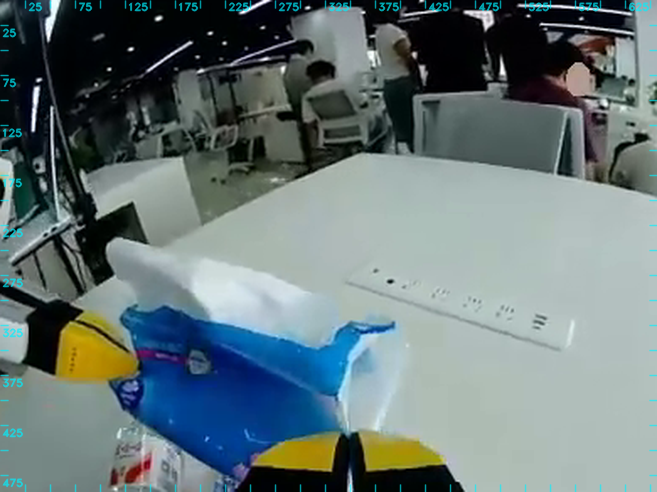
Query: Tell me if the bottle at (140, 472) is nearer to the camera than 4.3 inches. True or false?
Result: False.
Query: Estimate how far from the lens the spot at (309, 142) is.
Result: 150.3 inches.
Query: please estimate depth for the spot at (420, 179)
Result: 33.1 inches.
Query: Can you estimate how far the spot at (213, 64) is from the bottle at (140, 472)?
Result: 243.1 inches.
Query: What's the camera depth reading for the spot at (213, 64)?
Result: 203.5 inches.
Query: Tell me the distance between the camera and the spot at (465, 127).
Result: 42.2 inches.
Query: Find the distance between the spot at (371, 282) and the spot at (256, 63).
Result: 216.4 inches.
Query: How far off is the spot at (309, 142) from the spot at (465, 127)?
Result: 115.0 inches.
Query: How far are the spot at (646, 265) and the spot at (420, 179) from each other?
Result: 22.0 inches.
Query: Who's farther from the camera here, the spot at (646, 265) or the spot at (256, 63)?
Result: The spot at (256, 63).
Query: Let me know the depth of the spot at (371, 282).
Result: 18.9 inches.
